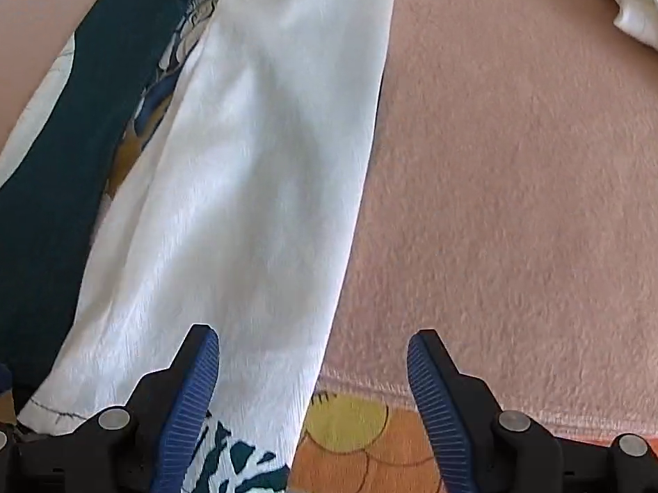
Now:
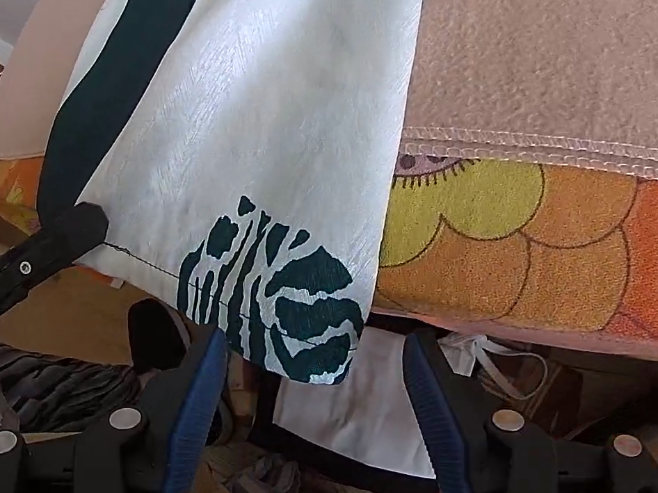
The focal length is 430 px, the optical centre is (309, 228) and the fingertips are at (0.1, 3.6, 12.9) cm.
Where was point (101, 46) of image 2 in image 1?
[22, 154]
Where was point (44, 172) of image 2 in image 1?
out of view
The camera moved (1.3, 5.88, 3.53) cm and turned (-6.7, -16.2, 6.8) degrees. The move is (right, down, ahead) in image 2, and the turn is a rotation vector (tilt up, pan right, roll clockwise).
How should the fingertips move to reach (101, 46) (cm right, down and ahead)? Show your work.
Match in image 1: (22, 154)
Lens distortion: too large to triangulate
Depth by eye ≈ 24.3 cm
Right of the camera ≈ -13.9 cm
Down from the camera ≈ -12.1 cm
Offset = (right, down, depth) - fingertips = (-13.9, -12.1, 24.3) - (0.1, 3.6, 12.9) = (-14.0, -15.7, 11.4) cm
If I closed now, would that point be between the fingertips? no
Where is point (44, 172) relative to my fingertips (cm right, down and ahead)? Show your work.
Match in image 1: out of view, so can't triangulate
Depth by eye ≈ 23.8 cm
Right of the camera ≈ -17.1 cm
Down from the camera ≈ -3.6 cm
Offset = (right, down, depth) - fingertips = (-17.1, -3.6, 23.8) - (0.1, 3.6, 12.9) = (-17.2, -7.2, 10.9) cm
If I closed now, would that point be between the fingertips? no
